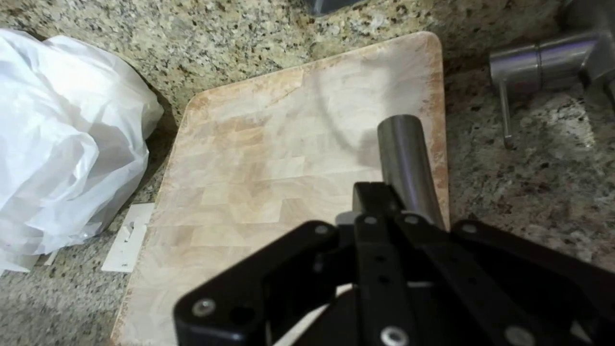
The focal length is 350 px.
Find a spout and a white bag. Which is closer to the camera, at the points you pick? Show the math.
Spout: pixel (406, 154), depth ≈ 17.1 cm
White bag: pixel (72, 140), depth ≈ 46.0 cm
Depths: 17.1 < 46.0
Answer: spout
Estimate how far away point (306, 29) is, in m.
0.416
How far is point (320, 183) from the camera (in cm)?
36.1
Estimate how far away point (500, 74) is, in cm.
32.4
